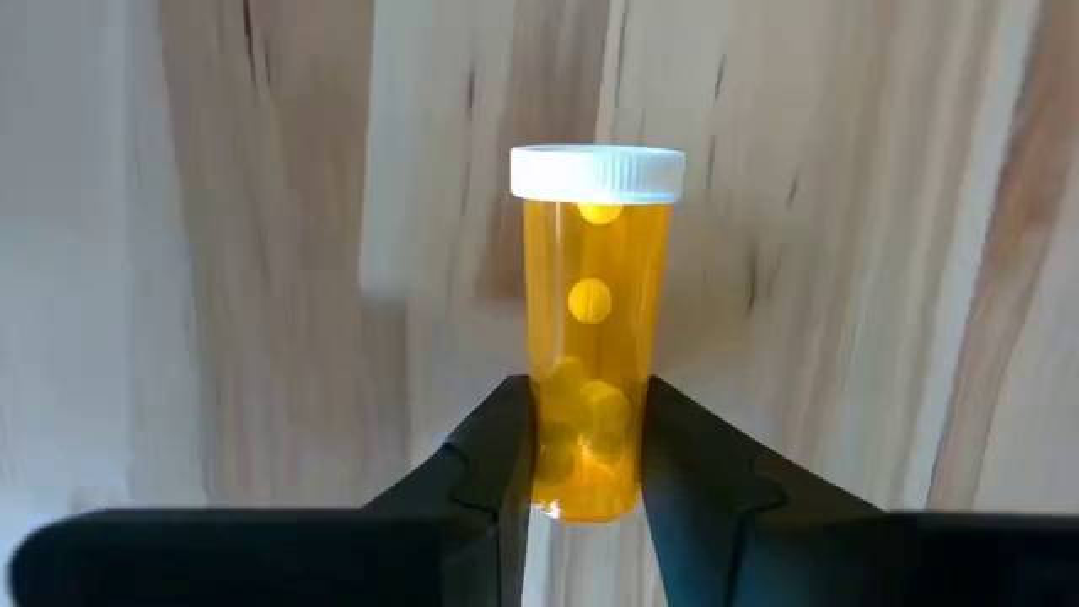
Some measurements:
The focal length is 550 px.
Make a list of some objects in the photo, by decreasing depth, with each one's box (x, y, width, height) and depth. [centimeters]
- yellow pill: [534, 438, 43, 46], 9.3 cm
- yellow pill: [587, 432, 38, 33], 9.3 cm
- yellow pill: [580, 379, 51, 54], 9.1 cm
- yellow pill: [541, 356, 46, 42], 9.0 cm
- yellow pill: [568, 278, 44, 46], 8.7 cm
- yellow pill: [578, 204, 44, 22], 8.4 cm

